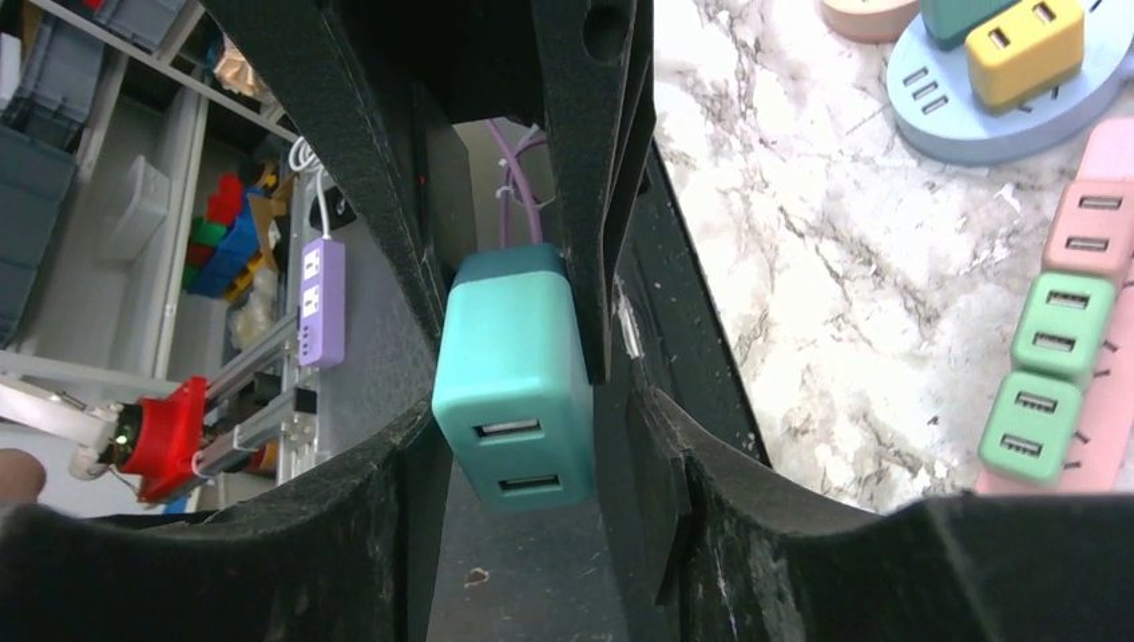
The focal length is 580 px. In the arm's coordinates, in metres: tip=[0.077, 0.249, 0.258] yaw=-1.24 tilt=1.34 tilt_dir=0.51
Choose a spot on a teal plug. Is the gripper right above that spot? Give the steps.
Teal plug: pixel (514, 393)
Where the gripper would land: (821, 488)
Error right in the picture: about 0.025 m, ignoring height (the point only appears left of the landing spot because of the viewpoint)
Error up in the picture: about -0.013 m, ignoring height (the point only appears above the landing spot because of the viewpoint)
Picture right, in the arm's axes = (cos(yaw), sin(yaw)) = (cos(-1.24), sin(-1.24)) = (0.325, -0.946)
Picture up, in the arm's axes = (-sin(yaw), cos(yaw)) = (0.946, 0.325)
Move = error right * picture right + error up * picture up = 0.025 * (0.325, -0.946) + (-0.013) * (0.946, 0.325) = (-0.004, -0.028) m
Goal = tip + move = (0.077, 0.249) + (-0.004, -0.028) = (0.073, 0.221) m
Distance to move = sqrt((-0.004)^2 + (-0.028)^2) = 0.028 m
Lined up (within 0.02 m)? 0.028 >= 0.02, so no
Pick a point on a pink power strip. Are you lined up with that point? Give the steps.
Pink power strip: pixel (1093, 464)
Where the gripper would land: (821, 488)
Error right in the picture: about 0.118 m
Error up in the picture: about -0.004 m
Picture right, in the arm's axes = (cos(yaw), sin(yaw)) = (cos(-1.24), sin(-1.24)) = (0.325, -0.946)
Picture up, in the arm's axes = (-sin(yaw), cos(yaw)) = (0.946, 0.325)
Move = error right * picture right + error up * picture up = 0.118 * (0.325, -0.946) + (-0.004) * (0.946, 0.325) = (0.035, -0.113) m
Goal = tip + move = (0.077, 0.249) + (0.035, -0.113) = (0.112, 0.136) m
Distance to move = sqrt(0.035^2 + (-0.113)^2) = 0.118 m
Lined up (within 0.02 m)? 0.118 >= 0.02, so no
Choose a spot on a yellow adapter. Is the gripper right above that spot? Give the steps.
Yellow adapter: pixel (1026, 46)
Where the gripper would land: (821, 488)
Error right in the picture: about 0.144 m
Error up in the picture: about 0.175 m
Picture right, in the arm's axes = (cos(yaw), sin(yaw)) = (cos(-1.24), sin(-1.24)) = (0.325, -0.946)
Picture up, in the arm's axes = (-sin(yaw), cos(yaw)) = (0.946, 0.325)
Move = error right * picture right + error up * picture up = 0.144 * (0.325, -0.946) + 0.175 * (0.946, 0.325) = (0.212, -0.079) m
Goal = tip + move = (0.077, 0.249) + (0.212, -0.079) = (0.289, 0.170) m
Distance to move = sqrt(0.212^2 + (-0.079)^2) = 0.226 m
Lined up (within 0.02 m)? 0.226 >= 0.02, so no
